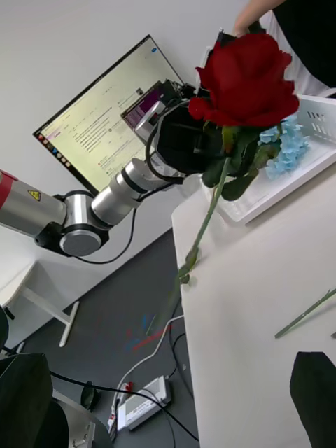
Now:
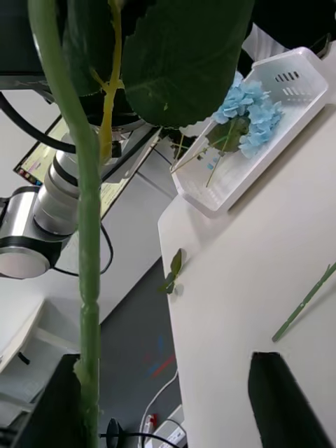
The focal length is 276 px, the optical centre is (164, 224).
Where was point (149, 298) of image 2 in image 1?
[138, 278]
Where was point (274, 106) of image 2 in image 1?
[302, 139]
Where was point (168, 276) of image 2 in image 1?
[182, 267]
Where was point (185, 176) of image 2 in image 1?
hidden
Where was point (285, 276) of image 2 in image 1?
[292, 290]
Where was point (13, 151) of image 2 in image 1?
[31, 112]
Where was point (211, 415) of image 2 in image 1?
[217, 384]
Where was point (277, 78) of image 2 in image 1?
[311, 114]
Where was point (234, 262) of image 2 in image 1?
[248, 269]
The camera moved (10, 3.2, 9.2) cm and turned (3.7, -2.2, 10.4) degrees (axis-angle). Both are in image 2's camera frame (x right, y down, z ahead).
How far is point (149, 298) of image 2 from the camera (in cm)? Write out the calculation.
In image 1: (138, 278)
Lens distortion: small
Corrected for the turn = (138, 278) rotated by (-3.7, 2.2, -10.4) degrees = (160, 299)
Shift in x = 160 - 149 = 11 px
Pixels from centre = 160 - 164 = -4 px
Depth = (focal length · move right - pixels from centre · move ahead) / shift = (276 · 10 - (-4) · 9.2) / 11 = (2760 - (-36.8)) / 11 = 2796.8 / 11 = 254.3 cm
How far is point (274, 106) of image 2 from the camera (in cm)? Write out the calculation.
In image 1: (302, 139)
Lens distortion: small
Corrected for the turn = (302, 139) rotated by (-3.7, 2.2, -10.4) degrees = (296, 132)
Shift in y = 132 - 106 = 26 px
Pixels from centre = 132 - 224 = -92 px
Depth = (focal length · move down - pixels from centre · move ahead) / shift = (276 · 3.2 - (-92) · 9.2) / 26 = (883.2 - (-846.4)) / 26 = 1729.6 / 26 = 66.5 cm
